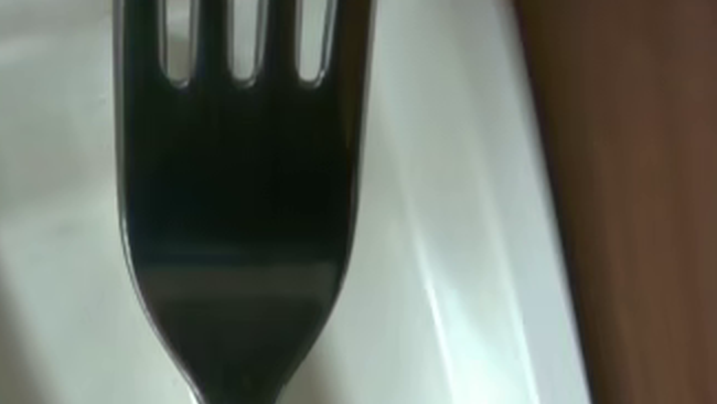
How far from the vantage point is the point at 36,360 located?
25.1 cm

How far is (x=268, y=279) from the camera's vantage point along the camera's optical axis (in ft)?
0.284

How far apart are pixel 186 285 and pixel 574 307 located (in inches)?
10.60

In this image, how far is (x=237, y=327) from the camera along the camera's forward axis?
8.6 cm

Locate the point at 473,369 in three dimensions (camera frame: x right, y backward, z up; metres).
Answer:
(0.044, -0.289, -0.066)

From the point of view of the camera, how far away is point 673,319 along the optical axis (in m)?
0.344

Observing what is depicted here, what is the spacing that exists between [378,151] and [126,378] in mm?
132

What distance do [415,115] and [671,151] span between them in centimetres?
13.8

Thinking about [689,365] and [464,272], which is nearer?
[464,272]

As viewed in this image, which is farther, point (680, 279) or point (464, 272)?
point (680, 279)

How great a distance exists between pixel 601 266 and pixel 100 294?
214 mm

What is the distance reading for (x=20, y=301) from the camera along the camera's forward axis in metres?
0.248

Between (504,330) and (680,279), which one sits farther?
(680,279)

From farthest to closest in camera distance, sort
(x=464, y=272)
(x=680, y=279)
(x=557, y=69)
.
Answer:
(x=680, y=279)
(x=557, y=69)
(x=464, y=272)

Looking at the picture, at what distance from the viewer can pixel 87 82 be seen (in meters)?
0.233

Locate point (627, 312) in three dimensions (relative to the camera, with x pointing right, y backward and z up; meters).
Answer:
(0.116, -0.336, -0.049)

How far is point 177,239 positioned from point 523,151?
19.7cm

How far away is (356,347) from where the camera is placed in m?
0.290

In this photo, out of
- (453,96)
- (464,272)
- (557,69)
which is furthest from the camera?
(557,69)

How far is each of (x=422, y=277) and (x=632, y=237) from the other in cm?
10.2

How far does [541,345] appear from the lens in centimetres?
26.5

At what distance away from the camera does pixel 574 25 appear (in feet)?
1.070

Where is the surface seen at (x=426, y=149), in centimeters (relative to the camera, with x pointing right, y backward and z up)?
(2.3, -26.9, 1.9)
